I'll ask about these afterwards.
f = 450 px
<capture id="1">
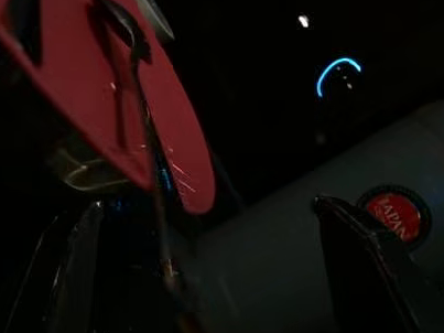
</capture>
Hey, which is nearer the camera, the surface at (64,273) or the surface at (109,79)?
surface at (64,273)
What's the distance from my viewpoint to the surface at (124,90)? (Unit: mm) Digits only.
198
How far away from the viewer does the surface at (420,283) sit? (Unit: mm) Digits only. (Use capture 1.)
79
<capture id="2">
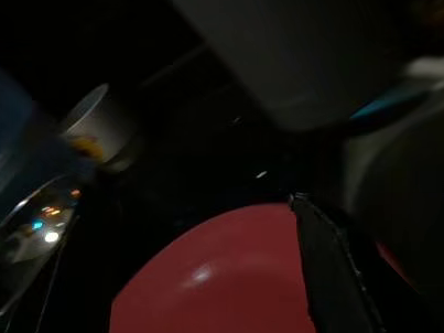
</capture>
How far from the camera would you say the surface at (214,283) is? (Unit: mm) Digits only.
280
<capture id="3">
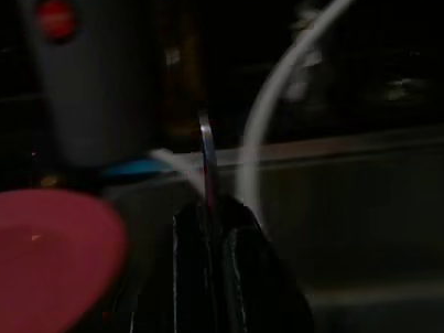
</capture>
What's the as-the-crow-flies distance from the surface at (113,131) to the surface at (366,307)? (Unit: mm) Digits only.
354
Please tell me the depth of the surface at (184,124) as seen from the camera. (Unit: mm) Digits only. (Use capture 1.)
242
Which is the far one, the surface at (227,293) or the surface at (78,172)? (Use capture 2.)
surface at (78,172)
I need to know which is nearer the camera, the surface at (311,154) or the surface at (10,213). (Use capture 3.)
surface at (10,213)
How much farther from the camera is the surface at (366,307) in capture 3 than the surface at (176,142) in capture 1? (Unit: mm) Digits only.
325
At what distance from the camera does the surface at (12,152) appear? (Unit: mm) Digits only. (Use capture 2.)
491
